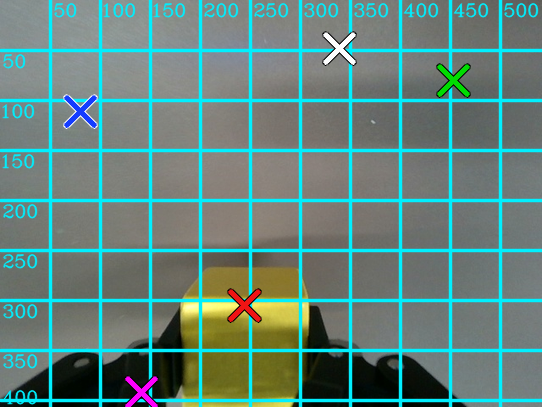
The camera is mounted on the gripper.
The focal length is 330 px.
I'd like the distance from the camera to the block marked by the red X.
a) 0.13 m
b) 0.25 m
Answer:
a) 0.13 m
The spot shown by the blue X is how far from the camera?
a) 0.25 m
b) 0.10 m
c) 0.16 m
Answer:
c) 0.16 m
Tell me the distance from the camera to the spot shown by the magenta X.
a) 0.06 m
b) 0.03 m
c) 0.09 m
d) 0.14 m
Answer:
c) 0.09 m
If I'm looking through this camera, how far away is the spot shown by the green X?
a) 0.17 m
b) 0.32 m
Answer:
a) 0.17 m
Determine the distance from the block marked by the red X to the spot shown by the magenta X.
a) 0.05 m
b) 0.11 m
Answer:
a) 0.05 m
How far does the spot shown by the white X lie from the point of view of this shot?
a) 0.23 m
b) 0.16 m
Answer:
b) 0.16 m
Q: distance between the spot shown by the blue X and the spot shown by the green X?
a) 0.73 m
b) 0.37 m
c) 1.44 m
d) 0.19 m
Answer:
d) 0.19 m
